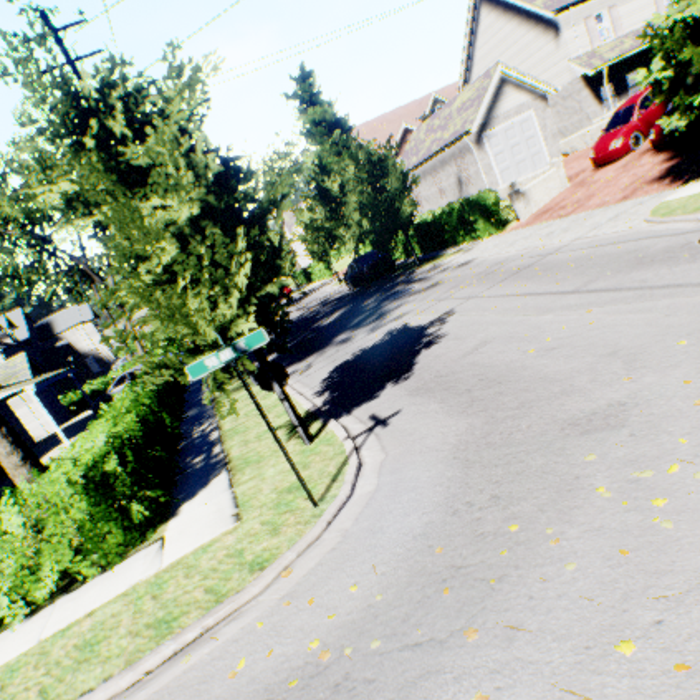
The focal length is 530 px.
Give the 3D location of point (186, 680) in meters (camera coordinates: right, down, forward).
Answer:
(-1.51, 3.07, 4.69)

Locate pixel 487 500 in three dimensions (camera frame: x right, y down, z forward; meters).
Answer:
(1.38, 1.52, 5.08)

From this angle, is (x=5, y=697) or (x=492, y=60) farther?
(x=492, y=60)

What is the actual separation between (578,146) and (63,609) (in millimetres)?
30992

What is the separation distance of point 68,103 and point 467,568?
769 centimetres

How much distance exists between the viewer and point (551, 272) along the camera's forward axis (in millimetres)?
12909

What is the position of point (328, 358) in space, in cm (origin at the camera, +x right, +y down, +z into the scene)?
(-61, 33, 1612)

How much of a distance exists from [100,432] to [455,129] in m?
27.4

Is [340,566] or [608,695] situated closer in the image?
[608,695]

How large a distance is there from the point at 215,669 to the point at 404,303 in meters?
15.3

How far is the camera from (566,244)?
15.2 metres

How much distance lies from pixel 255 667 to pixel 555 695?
263 cm

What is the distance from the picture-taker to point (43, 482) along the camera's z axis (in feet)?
25.2

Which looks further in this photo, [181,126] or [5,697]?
[181,126]

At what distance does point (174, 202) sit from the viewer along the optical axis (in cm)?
759

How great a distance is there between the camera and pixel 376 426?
8626 millimetres

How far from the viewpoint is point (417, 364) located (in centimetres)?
1091

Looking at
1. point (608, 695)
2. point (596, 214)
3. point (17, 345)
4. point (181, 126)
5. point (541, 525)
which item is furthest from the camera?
point (17, 345)

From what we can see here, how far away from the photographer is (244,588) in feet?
18.2

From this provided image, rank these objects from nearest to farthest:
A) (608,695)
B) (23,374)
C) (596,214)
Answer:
(608,695)
(596,214)
(23,374)

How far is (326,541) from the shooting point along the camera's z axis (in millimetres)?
5810

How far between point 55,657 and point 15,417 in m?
32.2

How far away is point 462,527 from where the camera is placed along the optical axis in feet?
16.0
